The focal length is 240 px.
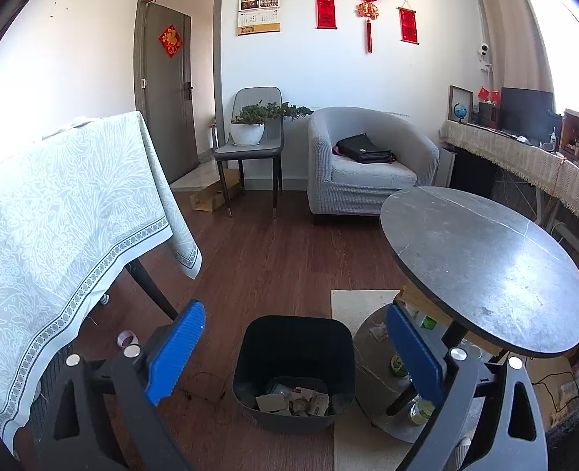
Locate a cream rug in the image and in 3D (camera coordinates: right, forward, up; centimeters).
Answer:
(357,305), at (26.0, 85.6, -26.9)

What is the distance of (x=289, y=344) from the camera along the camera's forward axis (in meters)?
0.537

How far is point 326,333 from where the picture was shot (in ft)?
1.629

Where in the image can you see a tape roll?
(127, 338)

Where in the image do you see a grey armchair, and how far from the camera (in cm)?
(372, 175), 112.5 cm

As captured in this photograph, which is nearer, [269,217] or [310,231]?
[310,231]

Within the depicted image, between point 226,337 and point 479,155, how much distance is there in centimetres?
167.5

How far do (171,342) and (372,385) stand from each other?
556 millimetres

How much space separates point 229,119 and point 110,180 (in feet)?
4.999

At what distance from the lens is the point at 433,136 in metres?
1.497

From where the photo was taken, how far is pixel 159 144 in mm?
1992

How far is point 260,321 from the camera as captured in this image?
0.483 metres

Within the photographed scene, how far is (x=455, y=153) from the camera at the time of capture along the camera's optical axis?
1.297m

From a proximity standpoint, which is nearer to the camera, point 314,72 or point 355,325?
point 355,325

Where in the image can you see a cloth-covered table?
(64, 228)

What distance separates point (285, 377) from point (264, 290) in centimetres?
39.9

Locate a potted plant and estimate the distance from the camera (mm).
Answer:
[253, 124], 1275 mm

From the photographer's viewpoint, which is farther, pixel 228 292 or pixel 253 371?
pixel 228 292

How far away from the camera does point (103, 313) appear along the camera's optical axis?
30.82 inches

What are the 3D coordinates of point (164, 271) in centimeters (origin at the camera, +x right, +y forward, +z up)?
(-61.9, 105.0, -17.8)

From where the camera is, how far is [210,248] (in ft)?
3.967

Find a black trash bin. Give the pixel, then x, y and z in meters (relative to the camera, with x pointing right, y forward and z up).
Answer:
(295, 370), at (0.016, 0.602, -0.388)

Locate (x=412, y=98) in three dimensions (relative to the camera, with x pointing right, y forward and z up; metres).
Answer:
(0.920, 1.378, 1.027)
